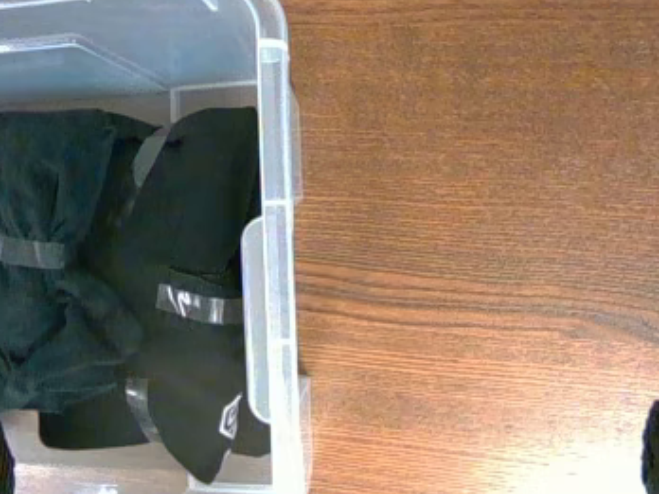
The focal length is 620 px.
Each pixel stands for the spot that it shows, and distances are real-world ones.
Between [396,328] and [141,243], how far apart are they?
15.0 cm

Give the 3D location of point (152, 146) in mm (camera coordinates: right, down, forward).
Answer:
(-93, -53, 317)

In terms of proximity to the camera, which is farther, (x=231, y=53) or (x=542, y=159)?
(x=542, y=159)

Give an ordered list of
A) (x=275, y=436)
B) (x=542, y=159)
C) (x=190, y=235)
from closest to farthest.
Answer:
(x=275, y=436) < (x=190, y=235) < (x=542, y=159)

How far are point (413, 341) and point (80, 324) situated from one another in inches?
7.06

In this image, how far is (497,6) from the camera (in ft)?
1.097

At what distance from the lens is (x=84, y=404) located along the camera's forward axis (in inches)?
12.37

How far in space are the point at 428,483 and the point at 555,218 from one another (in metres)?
0.166

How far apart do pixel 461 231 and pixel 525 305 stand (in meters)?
0.053

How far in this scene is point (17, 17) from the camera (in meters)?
0.239

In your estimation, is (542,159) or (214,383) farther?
(542,159)

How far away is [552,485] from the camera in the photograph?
350 mm

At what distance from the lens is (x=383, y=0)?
0.342 m

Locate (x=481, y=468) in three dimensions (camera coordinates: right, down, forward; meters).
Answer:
(0.086, 0.125, 0.355)

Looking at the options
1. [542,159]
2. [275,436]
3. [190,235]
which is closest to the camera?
[275,436]

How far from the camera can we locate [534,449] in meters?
0.350

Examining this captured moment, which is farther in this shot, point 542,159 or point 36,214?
point 542,159

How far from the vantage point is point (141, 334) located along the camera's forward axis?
297mm

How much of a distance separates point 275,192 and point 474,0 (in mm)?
191

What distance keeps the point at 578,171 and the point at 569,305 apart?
7.3cm

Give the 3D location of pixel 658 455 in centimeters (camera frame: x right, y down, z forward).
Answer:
(4.8, 3.1, 9.3)

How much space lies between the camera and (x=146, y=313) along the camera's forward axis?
0.973 feet

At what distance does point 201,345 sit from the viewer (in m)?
0.294
